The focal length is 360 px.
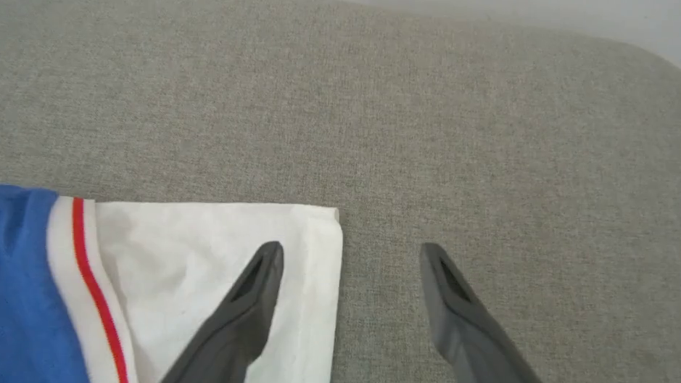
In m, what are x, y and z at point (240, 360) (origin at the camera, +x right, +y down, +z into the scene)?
(-0.022, 0.036, 0.075)

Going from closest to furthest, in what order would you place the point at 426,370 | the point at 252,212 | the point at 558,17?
the point at 426,370
the point at 252,212
the point at 558,17

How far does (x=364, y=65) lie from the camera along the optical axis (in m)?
0.24

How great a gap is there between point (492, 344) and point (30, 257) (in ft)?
0.63

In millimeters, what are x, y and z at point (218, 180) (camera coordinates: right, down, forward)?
(-65, -6, 198)

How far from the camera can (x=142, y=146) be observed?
20.9 cm

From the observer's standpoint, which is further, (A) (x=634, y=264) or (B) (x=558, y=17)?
(B) (x=558, y=17)

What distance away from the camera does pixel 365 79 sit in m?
0.24

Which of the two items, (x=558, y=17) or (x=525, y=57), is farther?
(x=558, y=17)

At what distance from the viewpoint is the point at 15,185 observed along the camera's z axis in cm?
19.6

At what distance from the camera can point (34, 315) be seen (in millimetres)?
152

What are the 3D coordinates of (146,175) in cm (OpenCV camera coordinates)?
(-10.4, -0.9, 19.9)

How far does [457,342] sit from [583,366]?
0.13 metres

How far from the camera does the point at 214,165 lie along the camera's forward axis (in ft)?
0.67

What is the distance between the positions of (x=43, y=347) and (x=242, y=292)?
0.409ft

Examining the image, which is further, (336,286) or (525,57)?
(525,57)

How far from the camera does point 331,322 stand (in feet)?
0.53

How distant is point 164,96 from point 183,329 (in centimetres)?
14.3

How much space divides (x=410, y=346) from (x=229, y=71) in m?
0.20

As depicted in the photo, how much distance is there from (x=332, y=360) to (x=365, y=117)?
139mm

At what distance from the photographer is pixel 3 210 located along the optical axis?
0.17 m

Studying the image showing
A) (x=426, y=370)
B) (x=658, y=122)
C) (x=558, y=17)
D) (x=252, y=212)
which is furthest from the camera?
(x=558, y=17)

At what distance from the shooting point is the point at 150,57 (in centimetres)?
24.7
